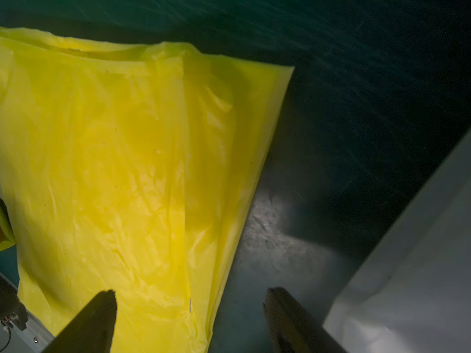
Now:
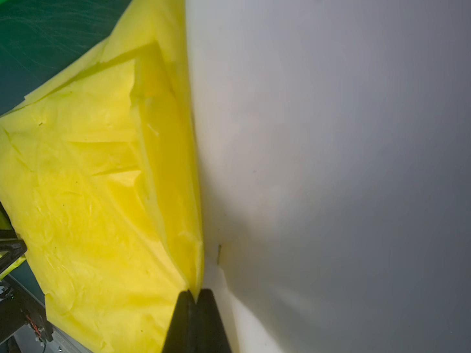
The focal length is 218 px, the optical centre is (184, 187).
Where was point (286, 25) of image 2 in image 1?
out of view
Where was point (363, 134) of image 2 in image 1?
out of view
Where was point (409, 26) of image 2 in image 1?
out of view
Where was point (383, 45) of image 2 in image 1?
out of view
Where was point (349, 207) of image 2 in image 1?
out of view
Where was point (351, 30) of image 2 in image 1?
out of view
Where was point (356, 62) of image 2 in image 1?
out of view
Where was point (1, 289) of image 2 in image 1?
out of view
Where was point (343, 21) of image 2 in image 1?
out of view
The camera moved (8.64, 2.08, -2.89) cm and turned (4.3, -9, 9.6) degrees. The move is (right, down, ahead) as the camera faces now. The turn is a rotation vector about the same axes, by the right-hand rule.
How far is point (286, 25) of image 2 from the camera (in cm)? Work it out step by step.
Match in image 1: out of view, so can't triangulate
Depth by eye ≈ 6.4 cm
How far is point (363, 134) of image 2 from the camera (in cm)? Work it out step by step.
Match in image 1: out of view, so can't triangulate
Depth by eye ≈ 6.5 cm
